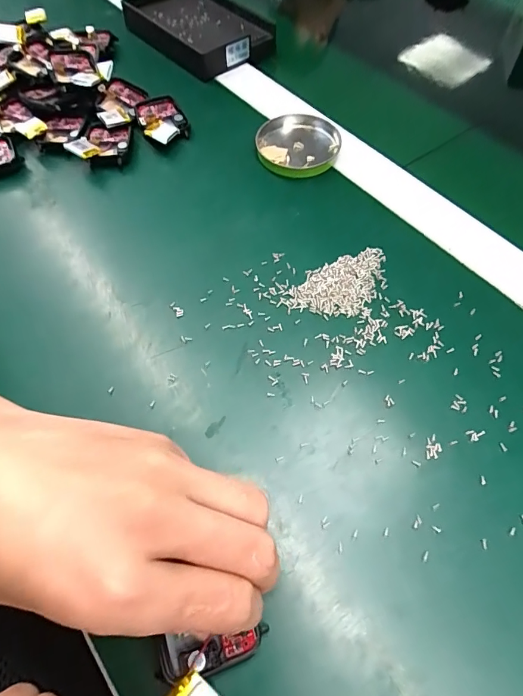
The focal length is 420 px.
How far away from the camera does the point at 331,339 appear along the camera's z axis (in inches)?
10.11

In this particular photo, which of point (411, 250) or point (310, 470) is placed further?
point (411, 250)

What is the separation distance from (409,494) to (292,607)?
0.256 feet

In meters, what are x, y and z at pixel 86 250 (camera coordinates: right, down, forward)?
(-0.141, -0.079, 0.342)

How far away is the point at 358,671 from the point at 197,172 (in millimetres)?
331

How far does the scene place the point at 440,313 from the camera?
26.5 cm

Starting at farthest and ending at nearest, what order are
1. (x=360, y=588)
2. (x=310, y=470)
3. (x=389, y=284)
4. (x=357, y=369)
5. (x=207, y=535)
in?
(x=389, y=284)
(x=357, y=369)
(x=310, y=470)
(x=360, y=588)
(x=207, y=535)

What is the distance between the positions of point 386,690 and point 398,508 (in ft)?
0.242

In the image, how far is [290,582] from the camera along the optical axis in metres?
0.198

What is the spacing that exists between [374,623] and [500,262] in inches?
9.09

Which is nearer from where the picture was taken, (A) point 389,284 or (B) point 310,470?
(B) point 310,470

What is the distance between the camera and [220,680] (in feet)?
0.592

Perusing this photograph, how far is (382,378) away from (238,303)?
10.0 centimetres

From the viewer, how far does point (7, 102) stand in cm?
34.7

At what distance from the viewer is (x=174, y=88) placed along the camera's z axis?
14.51 inches

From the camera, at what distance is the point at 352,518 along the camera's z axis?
0.688ft

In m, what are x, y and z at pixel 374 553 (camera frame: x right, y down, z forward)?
(0.054, 0.098, 0.203)

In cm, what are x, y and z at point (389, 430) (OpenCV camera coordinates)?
(6.9, 4.5, 23.0)

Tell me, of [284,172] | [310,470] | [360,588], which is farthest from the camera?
[284,172]

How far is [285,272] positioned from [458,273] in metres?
0.114

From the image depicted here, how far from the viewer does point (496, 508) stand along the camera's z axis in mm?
211

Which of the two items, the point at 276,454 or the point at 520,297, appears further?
the point at 520,297

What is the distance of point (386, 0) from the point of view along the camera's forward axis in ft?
3.896
